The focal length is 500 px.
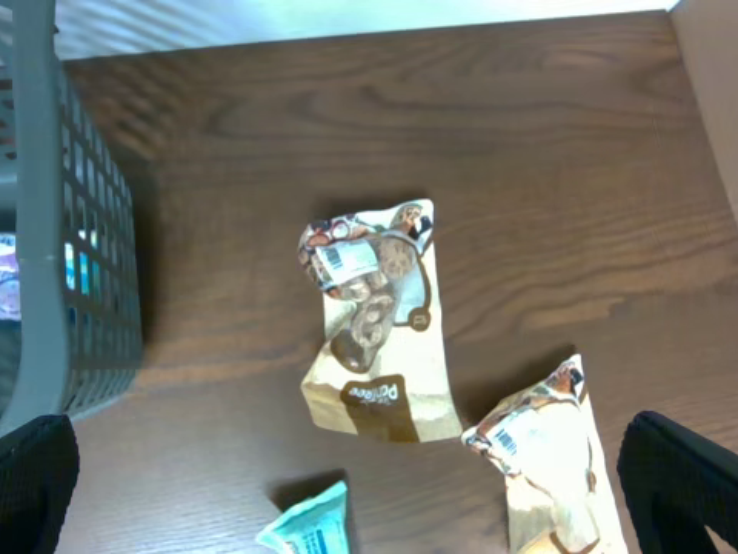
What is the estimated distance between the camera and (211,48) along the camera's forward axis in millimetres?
531

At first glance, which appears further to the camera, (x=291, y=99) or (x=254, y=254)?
(x=291, y=99)

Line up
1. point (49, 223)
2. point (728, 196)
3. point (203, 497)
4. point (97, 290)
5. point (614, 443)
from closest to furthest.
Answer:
point (49, 223) < point (97, 290) < point (203, 497) < point (614, 443) < point (728, 196)

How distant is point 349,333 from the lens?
456 millimetres

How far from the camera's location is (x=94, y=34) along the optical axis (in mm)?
487

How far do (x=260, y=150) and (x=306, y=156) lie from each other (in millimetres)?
48

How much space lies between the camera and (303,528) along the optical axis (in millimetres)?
407

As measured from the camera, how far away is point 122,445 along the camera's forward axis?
17.40 inches

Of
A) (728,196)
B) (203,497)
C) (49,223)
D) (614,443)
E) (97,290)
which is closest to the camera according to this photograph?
(49,223)

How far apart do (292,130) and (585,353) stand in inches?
14.89

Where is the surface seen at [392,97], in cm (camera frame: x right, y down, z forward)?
(2.5, -19.5, 54.4)

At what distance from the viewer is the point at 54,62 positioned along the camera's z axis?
225 millimetres

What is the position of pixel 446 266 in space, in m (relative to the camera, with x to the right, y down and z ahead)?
(0.078, -0.010, 0.512)

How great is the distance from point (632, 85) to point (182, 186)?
0.52 metres

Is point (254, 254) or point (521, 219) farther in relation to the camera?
point (521, 219)

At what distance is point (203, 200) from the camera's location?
19.53 inches

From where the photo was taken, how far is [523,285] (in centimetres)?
51.8

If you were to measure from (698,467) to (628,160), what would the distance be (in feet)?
1.86

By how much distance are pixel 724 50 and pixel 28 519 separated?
70.4 cm

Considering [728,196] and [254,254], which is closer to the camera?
[254,254]

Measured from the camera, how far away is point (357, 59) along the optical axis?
1.797 ft

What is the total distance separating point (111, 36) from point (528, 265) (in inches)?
19.16

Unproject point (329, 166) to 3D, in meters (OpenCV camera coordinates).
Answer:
(-0.041, -0.115, 0.519)
